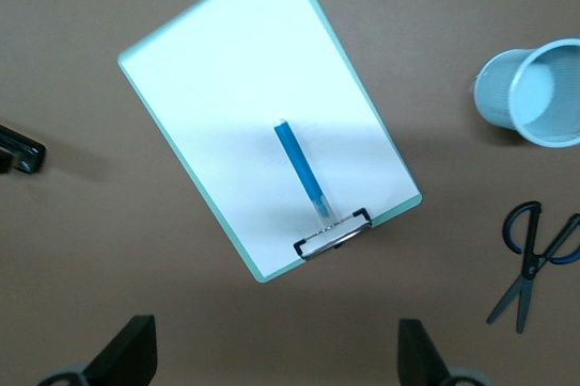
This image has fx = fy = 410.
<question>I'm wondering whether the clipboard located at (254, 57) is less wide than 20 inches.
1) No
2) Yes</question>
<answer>2</answer>
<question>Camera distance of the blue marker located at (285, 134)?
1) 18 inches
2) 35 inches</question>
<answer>1</answer>
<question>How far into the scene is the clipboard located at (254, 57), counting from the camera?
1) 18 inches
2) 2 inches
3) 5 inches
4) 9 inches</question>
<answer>1</answer>
